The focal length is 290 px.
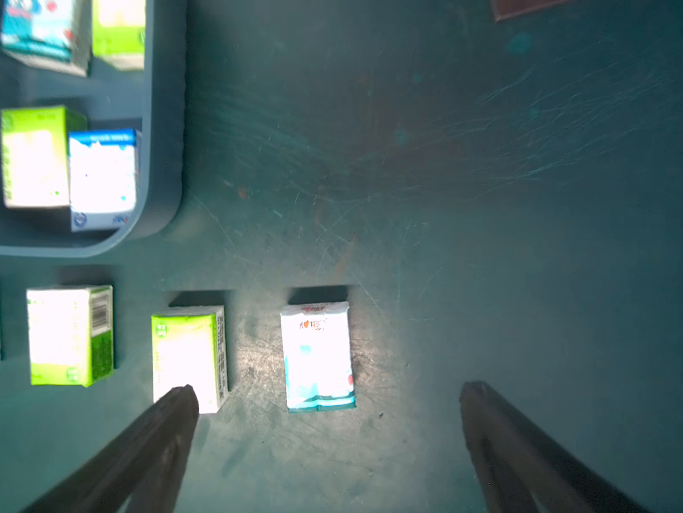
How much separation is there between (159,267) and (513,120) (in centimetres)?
32.6

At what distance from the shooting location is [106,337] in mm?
240

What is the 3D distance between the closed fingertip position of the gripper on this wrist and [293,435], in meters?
0.191

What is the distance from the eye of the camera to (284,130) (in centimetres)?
24.2

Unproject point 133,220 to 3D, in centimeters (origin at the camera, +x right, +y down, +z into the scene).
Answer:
(-13.7, -2.2, 17.9)

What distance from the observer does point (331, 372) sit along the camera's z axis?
0.742ft

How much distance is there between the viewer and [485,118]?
246mm

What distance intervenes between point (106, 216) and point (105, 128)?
8.2 cm

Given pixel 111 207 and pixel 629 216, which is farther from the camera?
pixel 629 216

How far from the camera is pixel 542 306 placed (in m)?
0.255

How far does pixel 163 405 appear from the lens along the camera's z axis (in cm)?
8.0

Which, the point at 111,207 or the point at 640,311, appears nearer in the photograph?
the point at 111,207

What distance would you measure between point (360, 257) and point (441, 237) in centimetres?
7.1

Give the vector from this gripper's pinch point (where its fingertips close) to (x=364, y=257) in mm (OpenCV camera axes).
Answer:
(25, -46, 152)

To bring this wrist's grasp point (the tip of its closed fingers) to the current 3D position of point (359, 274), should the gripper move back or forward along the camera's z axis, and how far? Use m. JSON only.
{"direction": "forward", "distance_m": 0.153}

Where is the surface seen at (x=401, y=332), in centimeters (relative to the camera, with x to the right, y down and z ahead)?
(5.0, 6.0, 25.3)

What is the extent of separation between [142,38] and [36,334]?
9.35 inches

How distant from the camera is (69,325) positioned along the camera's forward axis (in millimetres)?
219

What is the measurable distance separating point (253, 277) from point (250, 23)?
20.4 cm

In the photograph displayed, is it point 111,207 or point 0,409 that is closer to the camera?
point 111,207

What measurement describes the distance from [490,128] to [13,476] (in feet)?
1.686

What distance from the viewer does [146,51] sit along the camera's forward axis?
17.4cm

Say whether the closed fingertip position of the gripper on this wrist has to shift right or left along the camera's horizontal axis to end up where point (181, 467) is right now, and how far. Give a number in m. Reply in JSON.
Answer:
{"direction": "left", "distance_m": 0.044}

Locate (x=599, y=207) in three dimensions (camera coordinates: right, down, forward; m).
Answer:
(0.213, -0.038, 0.252)

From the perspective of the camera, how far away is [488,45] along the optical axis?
0.242m
